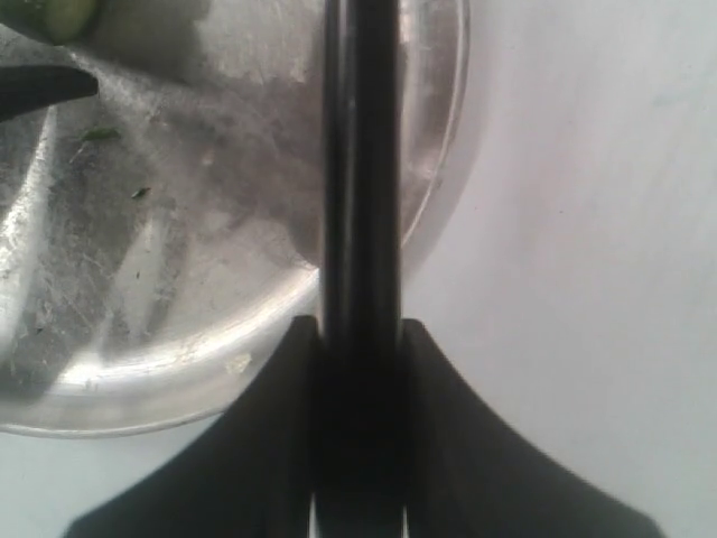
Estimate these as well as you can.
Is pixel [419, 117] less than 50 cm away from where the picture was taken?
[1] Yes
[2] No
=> [1] Yes
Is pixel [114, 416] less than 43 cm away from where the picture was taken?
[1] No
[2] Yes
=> [2] Yes
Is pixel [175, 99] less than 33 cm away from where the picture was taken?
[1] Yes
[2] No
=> [1] Yes
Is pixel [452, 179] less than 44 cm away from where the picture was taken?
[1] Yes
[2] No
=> [1] Yes
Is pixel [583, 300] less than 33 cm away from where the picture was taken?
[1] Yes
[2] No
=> [1] Yes
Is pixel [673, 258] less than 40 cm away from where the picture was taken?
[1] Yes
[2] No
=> [1] Yes
